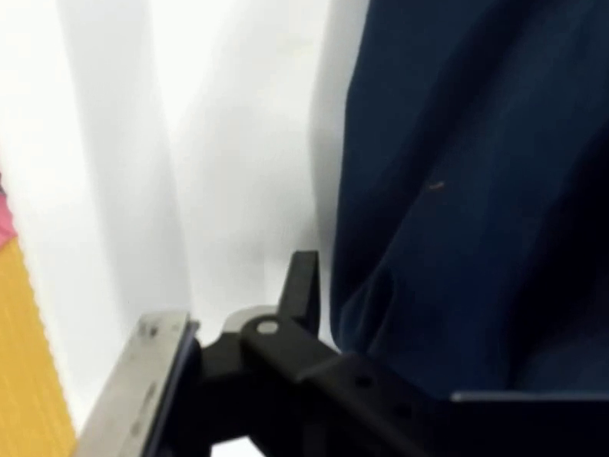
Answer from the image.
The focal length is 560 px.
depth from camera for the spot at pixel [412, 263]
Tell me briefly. Roughly 15.8 cm.
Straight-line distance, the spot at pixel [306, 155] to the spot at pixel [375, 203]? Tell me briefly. Estimated: 2.5 cm.
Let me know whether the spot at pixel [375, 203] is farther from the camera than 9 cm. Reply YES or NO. YES
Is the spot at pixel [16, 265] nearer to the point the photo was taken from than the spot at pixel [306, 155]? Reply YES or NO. NO
